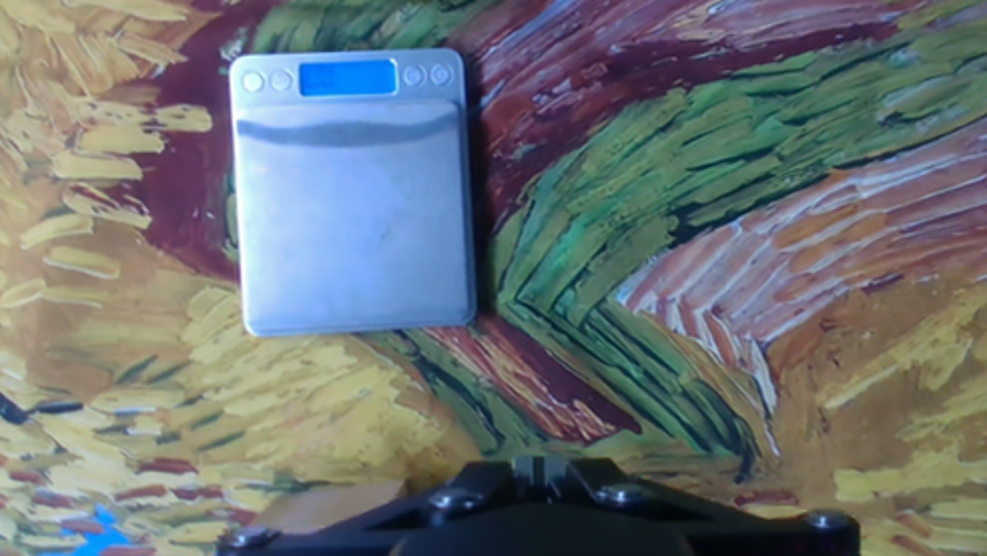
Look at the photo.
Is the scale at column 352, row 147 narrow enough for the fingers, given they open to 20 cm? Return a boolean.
true
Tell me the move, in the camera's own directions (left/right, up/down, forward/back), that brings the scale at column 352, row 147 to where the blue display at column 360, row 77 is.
right 0.3 cm, up 3.1 cm and forward 0.2 cm
